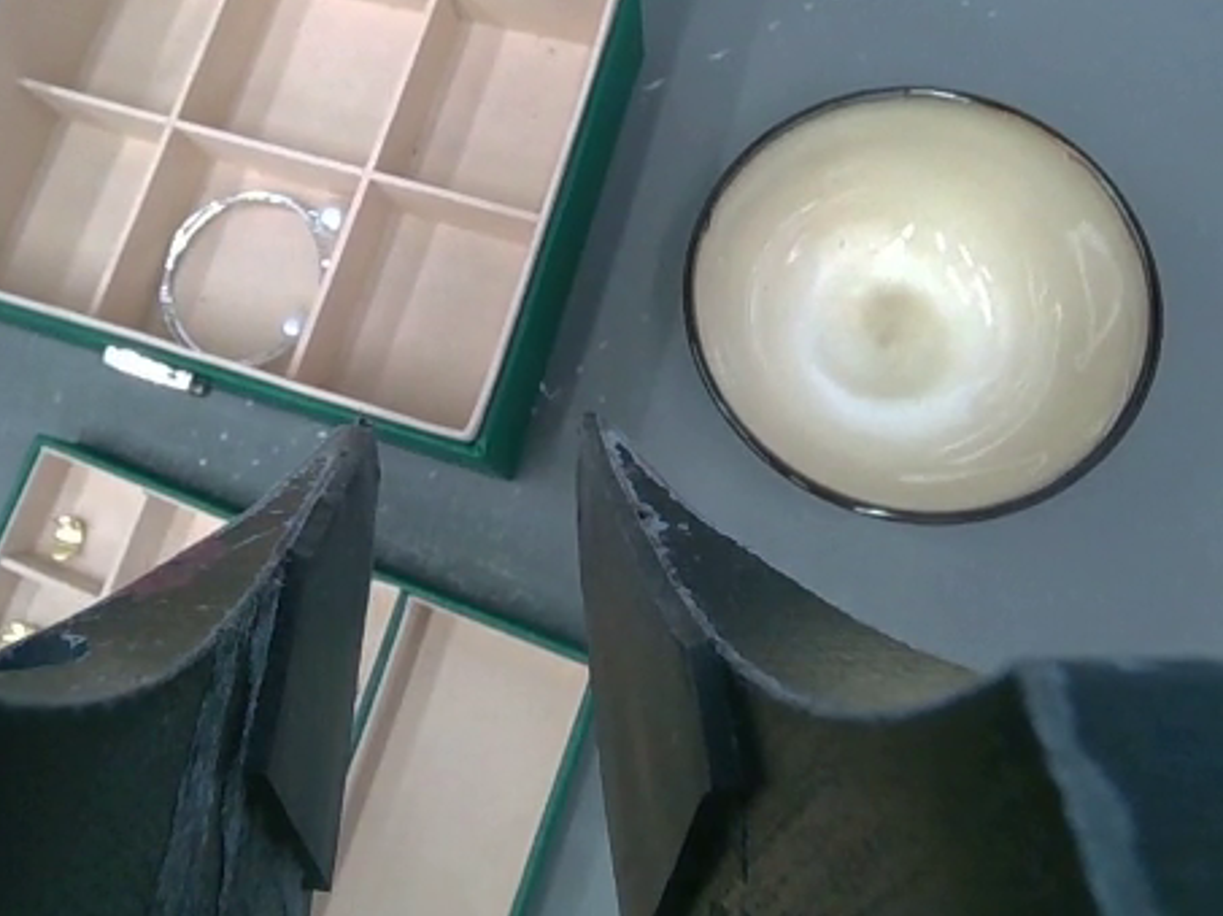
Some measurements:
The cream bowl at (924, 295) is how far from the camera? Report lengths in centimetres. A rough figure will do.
About 35 centimetres from the camera.
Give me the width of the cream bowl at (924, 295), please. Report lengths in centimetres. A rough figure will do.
About 13 centimetres, judging by the image.
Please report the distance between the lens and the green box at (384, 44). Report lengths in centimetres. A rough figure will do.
The depth is 42 centimetres.
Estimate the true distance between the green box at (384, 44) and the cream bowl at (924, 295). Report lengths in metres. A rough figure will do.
0.22 metres
